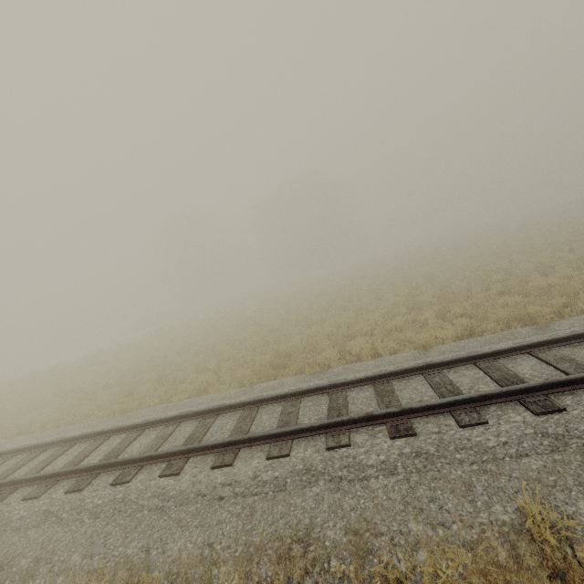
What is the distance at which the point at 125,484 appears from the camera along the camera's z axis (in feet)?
18.4

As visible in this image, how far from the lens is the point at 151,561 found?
4.01m

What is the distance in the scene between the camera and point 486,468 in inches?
155

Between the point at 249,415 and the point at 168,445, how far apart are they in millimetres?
1916

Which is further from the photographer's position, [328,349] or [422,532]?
[328,349]

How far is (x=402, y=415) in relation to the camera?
5.15 m

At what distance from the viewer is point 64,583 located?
4.13 m

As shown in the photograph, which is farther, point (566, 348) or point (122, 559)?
point (566, 348)

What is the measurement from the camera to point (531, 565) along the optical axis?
2945 mm

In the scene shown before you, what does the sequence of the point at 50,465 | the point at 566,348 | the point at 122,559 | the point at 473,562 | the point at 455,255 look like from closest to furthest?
the point at 473,562, the point at 122,559, the point at 566,348, the point at 50,465, the point at 455,255

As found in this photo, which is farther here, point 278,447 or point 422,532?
point 278,447

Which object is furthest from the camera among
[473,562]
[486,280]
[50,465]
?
[486,280]

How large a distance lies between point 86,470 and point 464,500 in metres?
7.20

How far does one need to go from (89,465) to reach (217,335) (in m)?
14.5

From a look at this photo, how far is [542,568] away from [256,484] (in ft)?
11.8

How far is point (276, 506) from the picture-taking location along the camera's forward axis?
14.1 feet

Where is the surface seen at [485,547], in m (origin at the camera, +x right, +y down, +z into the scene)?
(2.07, 2.74, 3.12)

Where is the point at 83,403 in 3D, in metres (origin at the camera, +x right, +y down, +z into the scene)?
(-9.08, 4.87, 12.72)

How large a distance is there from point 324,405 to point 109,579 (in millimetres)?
4275

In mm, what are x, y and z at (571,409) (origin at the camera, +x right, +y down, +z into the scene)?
(4157, 1743, 4340)

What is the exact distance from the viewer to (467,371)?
6141 mm
